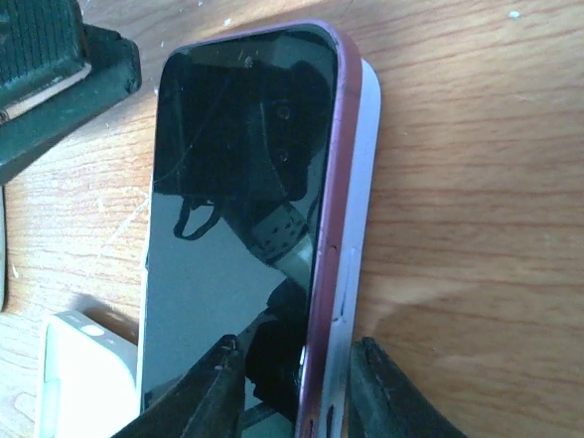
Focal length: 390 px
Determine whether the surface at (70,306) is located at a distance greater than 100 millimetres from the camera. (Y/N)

Y

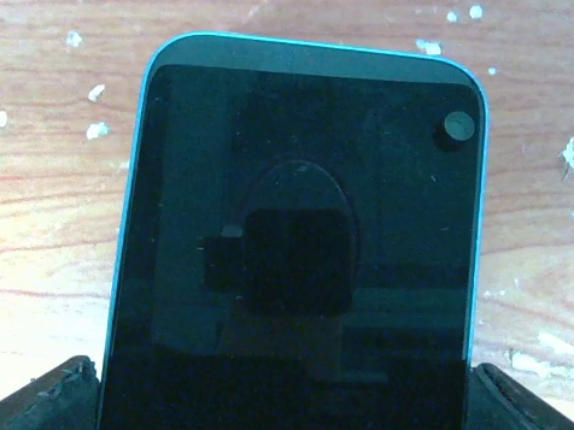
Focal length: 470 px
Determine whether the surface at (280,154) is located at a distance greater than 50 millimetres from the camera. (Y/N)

Y

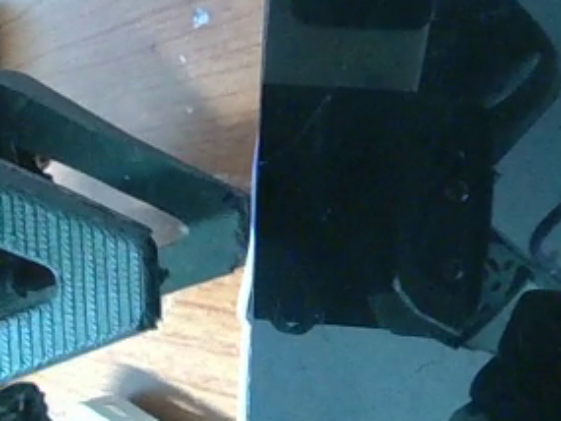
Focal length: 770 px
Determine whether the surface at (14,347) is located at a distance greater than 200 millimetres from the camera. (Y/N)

N

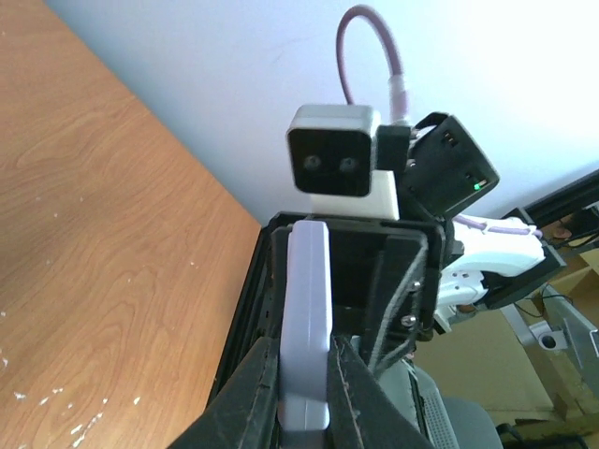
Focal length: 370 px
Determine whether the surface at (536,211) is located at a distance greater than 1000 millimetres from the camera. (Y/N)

N

